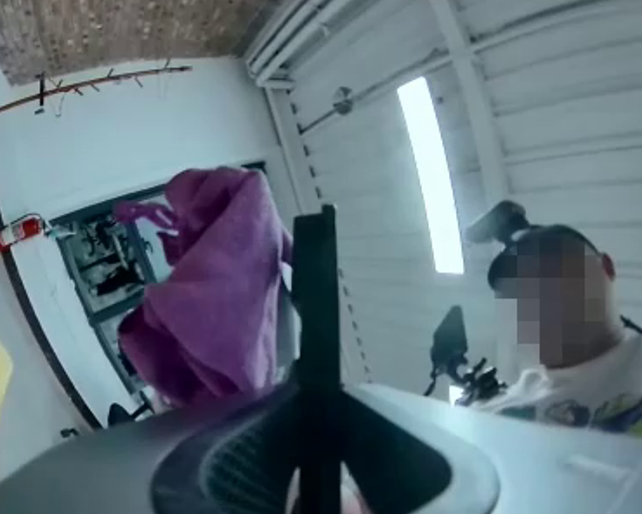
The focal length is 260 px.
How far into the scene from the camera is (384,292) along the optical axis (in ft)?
8.30

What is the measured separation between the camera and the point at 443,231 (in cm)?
146.5

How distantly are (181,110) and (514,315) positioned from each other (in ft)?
10.16

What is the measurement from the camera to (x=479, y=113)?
1216 millimetres

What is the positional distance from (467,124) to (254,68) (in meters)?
1.93

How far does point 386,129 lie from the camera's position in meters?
1.89

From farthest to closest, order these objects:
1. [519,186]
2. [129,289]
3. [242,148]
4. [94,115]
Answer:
1. [242,148]
2. [129,289]
3. [94,115]
4. [519,186]

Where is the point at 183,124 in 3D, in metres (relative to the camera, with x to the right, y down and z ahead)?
(-1.220, -1.194, 2.029)

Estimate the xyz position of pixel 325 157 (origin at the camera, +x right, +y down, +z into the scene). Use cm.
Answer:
(4.5, -98.1, 248.0)

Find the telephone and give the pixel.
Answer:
(314, 398)

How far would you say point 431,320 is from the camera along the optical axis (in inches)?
86.23

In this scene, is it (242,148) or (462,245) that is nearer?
(462,245)

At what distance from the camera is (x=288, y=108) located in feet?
8.33

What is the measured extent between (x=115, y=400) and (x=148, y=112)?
250.3 cm

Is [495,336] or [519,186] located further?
[495,336]

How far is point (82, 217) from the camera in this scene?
1718mm

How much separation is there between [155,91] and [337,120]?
1.65m

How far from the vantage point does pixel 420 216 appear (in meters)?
1.95
